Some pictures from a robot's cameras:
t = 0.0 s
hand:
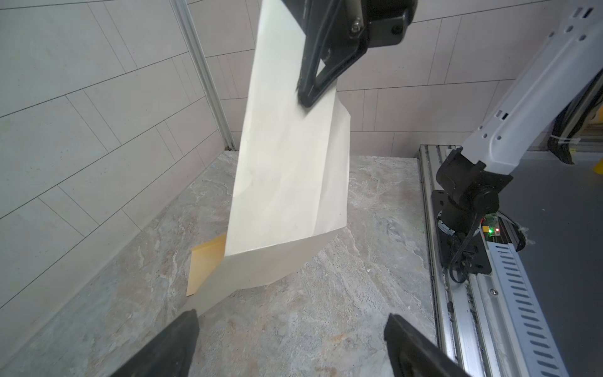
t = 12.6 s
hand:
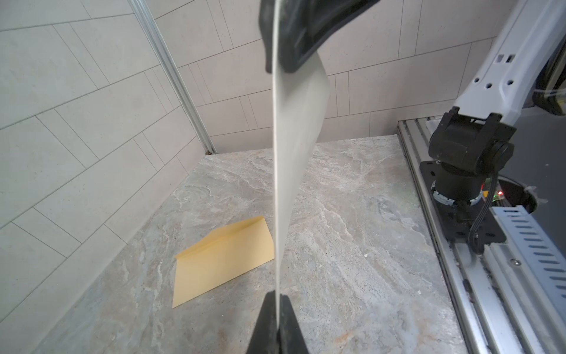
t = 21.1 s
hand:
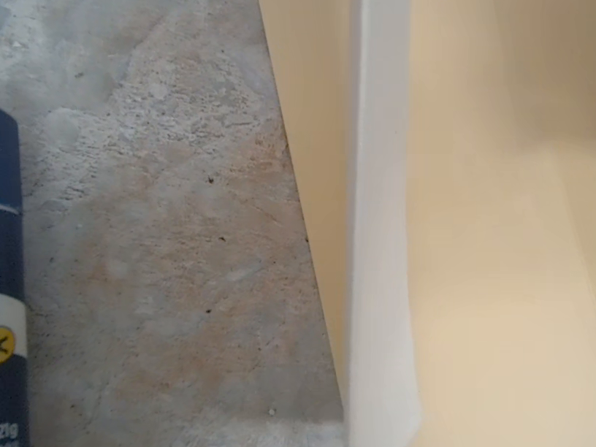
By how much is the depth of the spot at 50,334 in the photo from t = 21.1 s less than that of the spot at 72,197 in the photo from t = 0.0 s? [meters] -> 0.341 m
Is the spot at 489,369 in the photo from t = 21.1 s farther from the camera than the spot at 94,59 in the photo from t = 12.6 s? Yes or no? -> no
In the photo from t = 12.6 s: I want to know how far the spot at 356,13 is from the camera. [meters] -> 0.090 m
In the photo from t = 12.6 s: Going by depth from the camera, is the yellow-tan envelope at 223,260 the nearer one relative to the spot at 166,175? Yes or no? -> yes
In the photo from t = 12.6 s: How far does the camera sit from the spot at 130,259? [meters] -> 0.504 m
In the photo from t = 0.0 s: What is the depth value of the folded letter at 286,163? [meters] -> 0.143 m
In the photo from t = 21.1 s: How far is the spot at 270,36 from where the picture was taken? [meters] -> 0.178 m
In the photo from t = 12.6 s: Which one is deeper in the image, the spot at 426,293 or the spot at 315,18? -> the spot at 426,293
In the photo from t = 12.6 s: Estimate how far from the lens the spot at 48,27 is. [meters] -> 0.441 m
